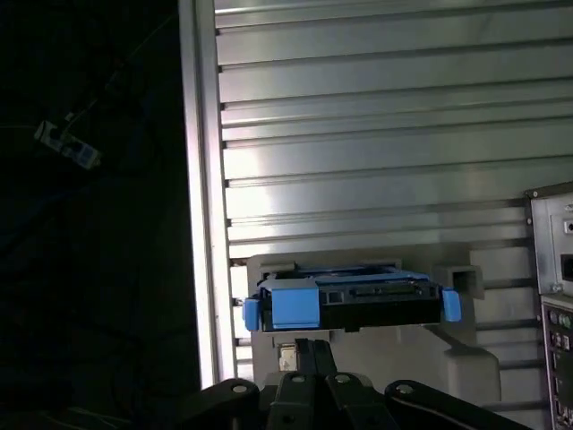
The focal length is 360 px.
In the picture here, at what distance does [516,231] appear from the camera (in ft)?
1.152

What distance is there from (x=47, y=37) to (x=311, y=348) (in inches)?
61.63

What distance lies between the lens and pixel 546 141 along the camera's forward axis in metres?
0.354

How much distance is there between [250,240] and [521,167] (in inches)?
11.18

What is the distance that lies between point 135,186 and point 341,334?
107.8 cm

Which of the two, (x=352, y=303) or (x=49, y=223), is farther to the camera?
(x=49, y=223)

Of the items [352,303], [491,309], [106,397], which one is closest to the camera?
[352,303]

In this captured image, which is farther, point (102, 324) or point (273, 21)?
point (102, 324)

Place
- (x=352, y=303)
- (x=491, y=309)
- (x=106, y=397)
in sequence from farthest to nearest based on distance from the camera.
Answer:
(x=106, y=397), (x=491, y=309), (x=352, y=303)

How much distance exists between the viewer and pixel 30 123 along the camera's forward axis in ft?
4.042

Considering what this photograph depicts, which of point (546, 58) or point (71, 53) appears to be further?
point (71, 53)

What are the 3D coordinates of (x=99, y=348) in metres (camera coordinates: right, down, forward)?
(-0.643, 0.445, 1.208)

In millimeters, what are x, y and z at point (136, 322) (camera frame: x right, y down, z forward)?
(-514, 351, 1207)

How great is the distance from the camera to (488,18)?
1.183 ft

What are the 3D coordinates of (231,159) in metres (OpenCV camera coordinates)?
(-0.056, -0.061, 0.362)

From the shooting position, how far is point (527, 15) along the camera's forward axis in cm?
36.0

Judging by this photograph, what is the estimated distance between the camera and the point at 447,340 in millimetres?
243

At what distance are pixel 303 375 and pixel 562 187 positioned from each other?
0.304 meters

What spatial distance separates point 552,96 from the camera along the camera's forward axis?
1.168ft

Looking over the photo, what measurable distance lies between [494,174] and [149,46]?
127.1 centimetres

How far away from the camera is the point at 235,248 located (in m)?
0.359

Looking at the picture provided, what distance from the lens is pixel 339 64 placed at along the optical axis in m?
0.363

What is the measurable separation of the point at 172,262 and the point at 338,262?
38.19 inches
